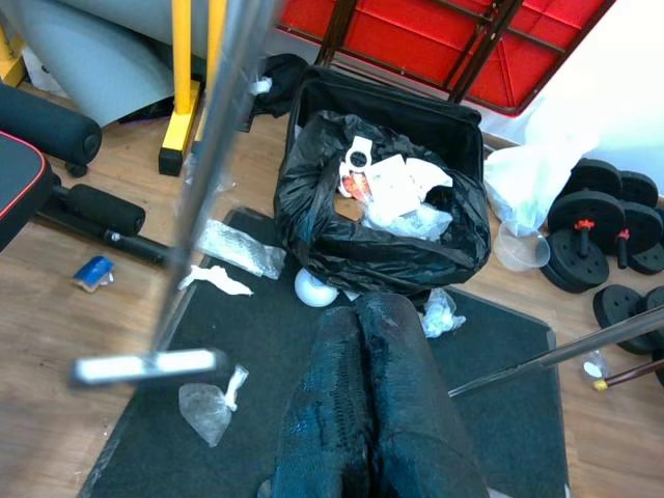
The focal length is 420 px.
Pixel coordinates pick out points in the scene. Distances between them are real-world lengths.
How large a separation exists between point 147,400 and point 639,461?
3.614ft

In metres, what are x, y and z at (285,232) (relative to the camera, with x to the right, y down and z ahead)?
(-0.103, -0.029, 0.829)

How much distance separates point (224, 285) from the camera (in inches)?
34.59

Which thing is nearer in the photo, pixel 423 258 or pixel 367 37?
pixel 423 258

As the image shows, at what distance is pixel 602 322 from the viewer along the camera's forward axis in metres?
1.16

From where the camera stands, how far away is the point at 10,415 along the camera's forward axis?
26.68 inches

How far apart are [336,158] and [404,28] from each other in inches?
17.10

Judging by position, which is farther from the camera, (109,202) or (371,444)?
(109,202)

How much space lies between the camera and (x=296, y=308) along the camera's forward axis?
90.7 centimetres

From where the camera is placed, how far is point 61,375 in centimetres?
73.2

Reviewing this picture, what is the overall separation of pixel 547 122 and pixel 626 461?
0.89 meters

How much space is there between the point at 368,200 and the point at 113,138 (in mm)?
638

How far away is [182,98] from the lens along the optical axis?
39.55 inches

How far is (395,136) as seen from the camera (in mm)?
1001

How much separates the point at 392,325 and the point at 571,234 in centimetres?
132.4

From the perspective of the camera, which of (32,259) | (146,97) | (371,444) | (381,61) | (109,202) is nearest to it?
(371,444)

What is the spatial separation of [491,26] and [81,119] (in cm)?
93.7

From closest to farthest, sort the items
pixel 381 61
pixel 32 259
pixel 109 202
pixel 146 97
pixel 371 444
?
pixel 371 444 < pixel 109 202 < pixel 32 259 < pixel 146 97 < pixel 381 61

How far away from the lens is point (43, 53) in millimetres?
888

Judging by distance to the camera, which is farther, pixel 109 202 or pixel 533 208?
pixel 533 208

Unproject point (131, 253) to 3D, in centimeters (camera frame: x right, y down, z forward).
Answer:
(-42.4, 1.2, 85.4)

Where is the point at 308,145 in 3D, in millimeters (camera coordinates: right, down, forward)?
(-60, -211, 866)

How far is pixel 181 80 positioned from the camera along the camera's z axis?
3.184 ft
